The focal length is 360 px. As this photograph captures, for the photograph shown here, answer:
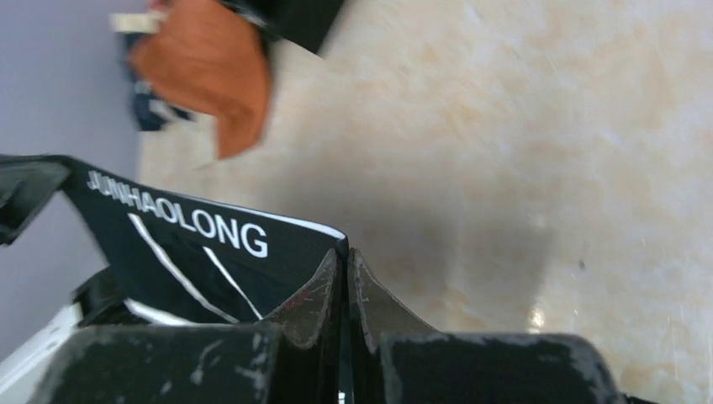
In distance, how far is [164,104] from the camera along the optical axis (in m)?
0.596

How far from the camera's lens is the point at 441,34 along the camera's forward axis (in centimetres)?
35.4

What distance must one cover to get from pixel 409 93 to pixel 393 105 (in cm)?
2.2

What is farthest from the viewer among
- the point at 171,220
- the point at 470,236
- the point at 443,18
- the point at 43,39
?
the point at 43,39

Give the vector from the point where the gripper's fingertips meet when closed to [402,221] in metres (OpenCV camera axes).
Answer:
(0.050, -0.003, 0.219)

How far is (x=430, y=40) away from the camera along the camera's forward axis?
361mm

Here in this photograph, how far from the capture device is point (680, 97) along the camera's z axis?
24.2cm

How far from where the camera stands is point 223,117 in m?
0.538

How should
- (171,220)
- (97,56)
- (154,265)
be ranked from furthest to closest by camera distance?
(97,56), (154,265), (171,220)

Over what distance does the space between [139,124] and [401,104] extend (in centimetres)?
59.4

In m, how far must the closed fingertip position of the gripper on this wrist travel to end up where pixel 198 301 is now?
0.166

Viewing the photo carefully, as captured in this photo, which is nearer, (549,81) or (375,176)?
(549,81)

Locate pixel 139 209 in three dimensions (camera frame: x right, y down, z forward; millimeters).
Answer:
(-152, 4, 253)

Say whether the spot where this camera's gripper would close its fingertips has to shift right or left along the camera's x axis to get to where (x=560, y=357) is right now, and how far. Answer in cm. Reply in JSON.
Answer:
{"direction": "right", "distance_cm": 2.2}

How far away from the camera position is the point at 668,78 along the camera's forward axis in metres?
0.246

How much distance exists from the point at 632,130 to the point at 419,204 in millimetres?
178

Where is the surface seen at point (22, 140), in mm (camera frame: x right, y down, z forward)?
(-608, -117, 653)

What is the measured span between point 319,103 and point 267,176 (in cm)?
12.7

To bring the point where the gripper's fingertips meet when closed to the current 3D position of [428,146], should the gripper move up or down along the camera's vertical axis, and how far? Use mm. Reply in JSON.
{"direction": "up", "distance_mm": 78}

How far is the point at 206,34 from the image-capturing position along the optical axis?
495mm

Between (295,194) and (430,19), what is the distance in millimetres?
253

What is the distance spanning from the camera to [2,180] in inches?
11.66

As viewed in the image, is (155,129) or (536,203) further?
(155,129)

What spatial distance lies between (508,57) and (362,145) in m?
0.167

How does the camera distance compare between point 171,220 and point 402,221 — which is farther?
point 402,221

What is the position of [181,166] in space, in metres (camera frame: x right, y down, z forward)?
(-0.320, -0.070, 0.658)

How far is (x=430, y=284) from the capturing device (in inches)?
13.62
